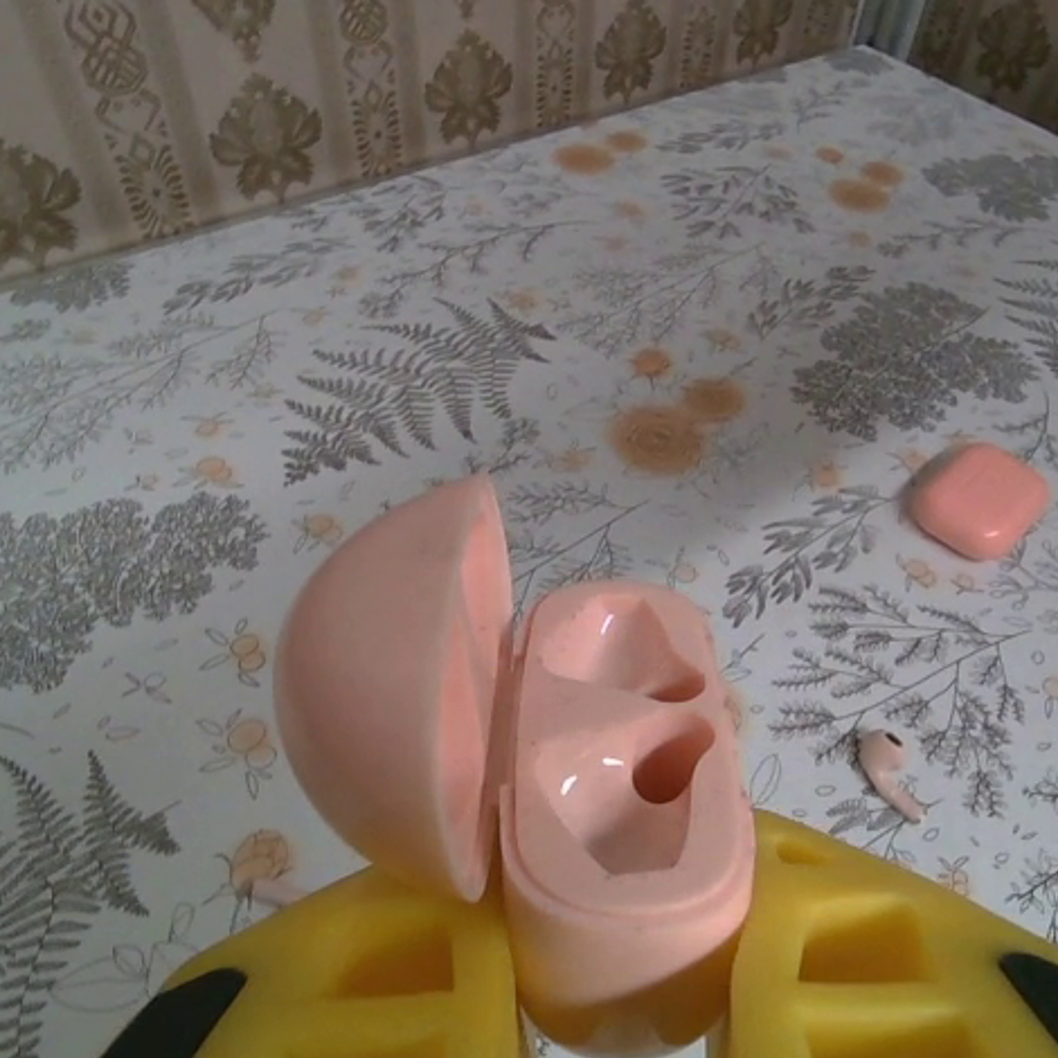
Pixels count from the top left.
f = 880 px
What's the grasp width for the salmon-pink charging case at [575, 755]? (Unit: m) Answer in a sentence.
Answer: The salmon-pink charging case at [575, 755] has a width of 0.044 m.
